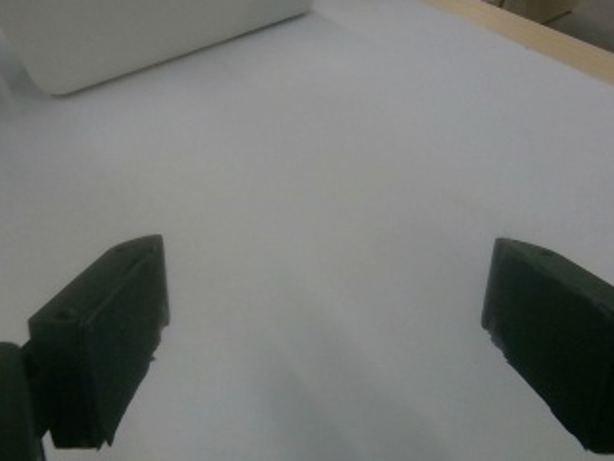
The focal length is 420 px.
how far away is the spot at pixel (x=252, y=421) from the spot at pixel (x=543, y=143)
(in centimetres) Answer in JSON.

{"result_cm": 25.7}

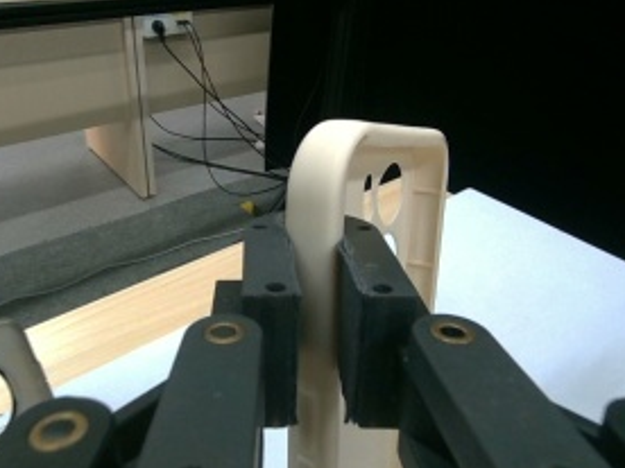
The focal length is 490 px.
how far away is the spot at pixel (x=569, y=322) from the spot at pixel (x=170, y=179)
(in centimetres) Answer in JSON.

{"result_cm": 170.9}

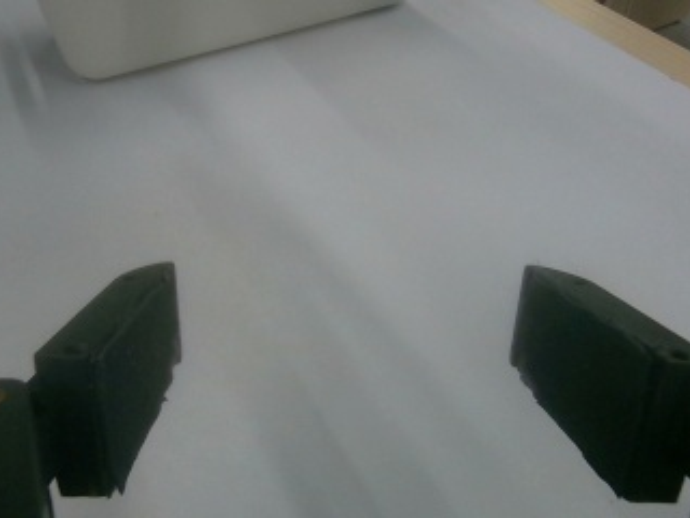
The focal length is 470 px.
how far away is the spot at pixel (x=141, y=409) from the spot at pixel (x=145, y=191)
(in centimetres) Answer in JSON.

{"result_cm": 18.5}

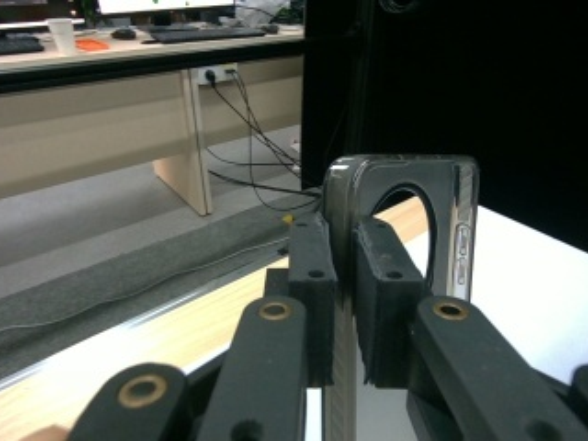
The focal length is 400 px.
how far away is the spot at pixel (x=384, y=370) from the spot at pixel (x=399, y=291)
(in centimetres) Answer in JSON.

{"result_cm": 1.8}

